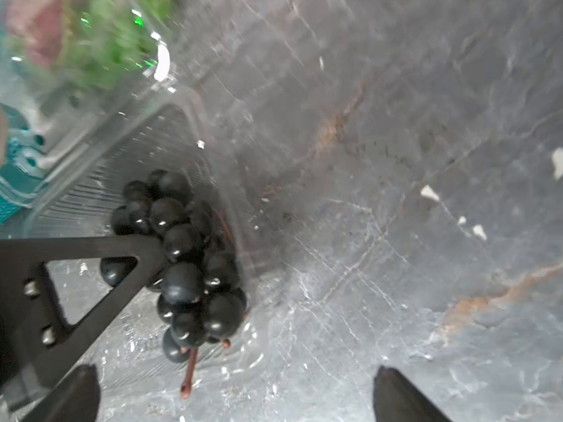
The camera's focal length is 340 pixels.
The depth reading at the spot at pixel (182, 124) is 233 millimeters.
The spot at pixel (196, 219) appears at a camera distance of 182 millimeters.
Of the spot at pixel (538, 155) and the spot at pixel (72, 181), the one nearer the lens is the spot at pixel (538, 155).
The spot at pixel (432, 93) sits 169 millimeters from the camera.
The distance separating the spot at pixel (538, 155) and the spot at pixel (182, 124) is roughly 197 millimeters.
